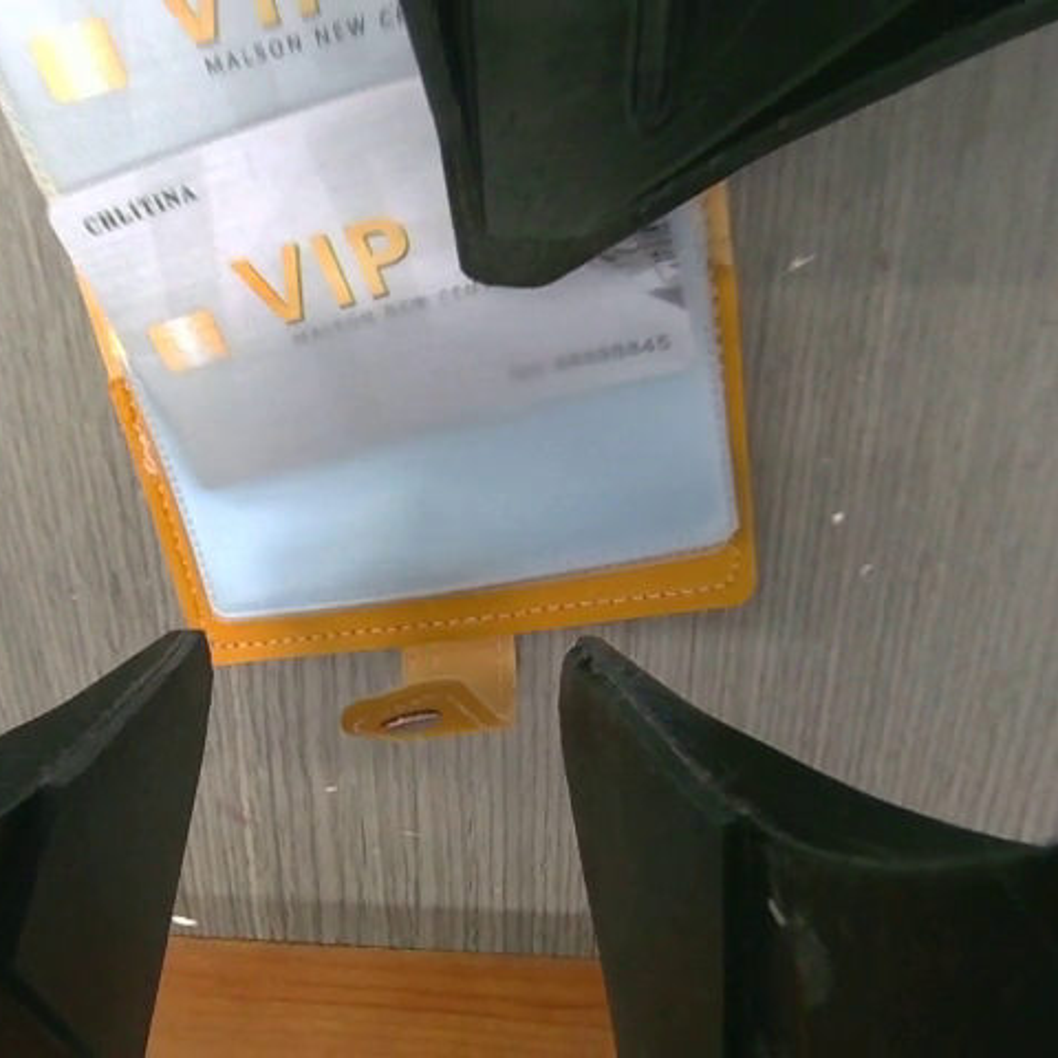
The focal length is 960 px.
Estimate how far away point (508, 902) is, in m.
0.207
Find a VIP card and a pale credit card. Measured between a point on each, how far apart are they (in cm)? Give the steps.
VIP card: pixel (131, 78), depth: about 12.8 cm
Pale credit card: pixel (320, 347), depth: about 14.7 cm
Offset across the image: about 4.0 cm
Depth offset = 14.7 - 12.8 = 1.9 cm
Distance = sqrt(offset across the image^2 + depth offset^2) = sqrt(4.0^2 + 1.9^2) = 4.4 cm
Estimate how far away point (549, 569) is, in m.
0.160
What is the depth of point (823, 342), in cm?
15.3
